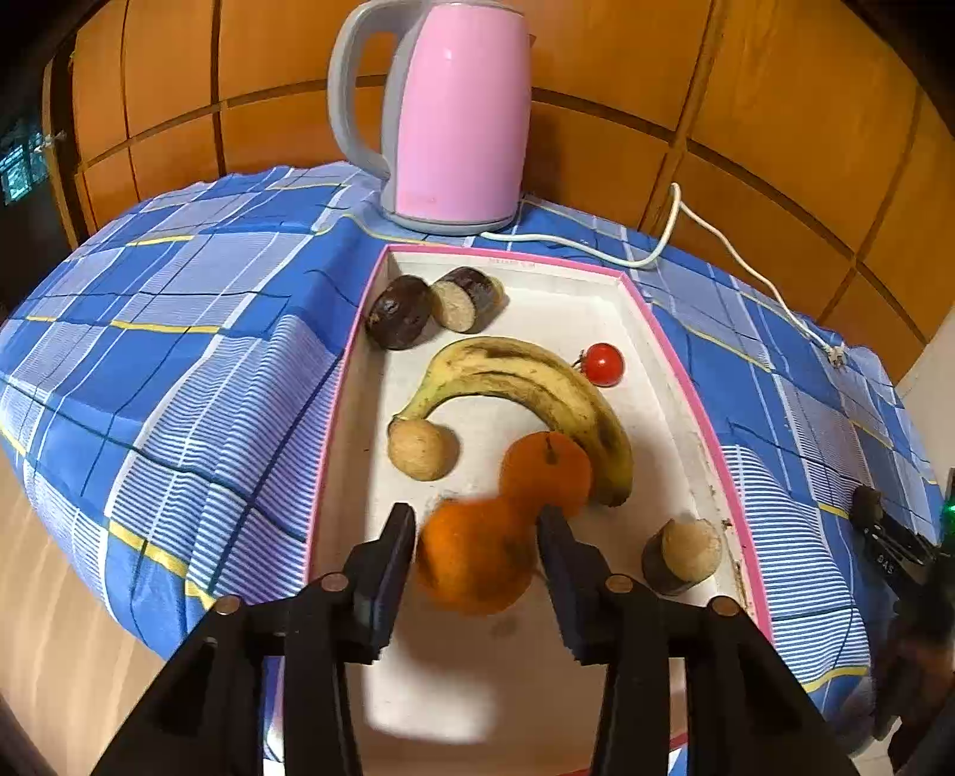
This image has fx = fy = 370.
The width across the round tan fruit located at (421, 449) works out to 2.9 cm.
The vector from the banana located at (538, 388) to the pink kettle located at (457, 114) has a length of 24.4 cm.
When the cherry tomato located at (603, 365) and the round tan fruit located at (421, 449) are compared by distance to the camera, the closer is the round tan fruit.
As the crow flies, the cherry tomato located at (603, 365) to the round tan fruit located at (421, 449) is 11.9 cm.
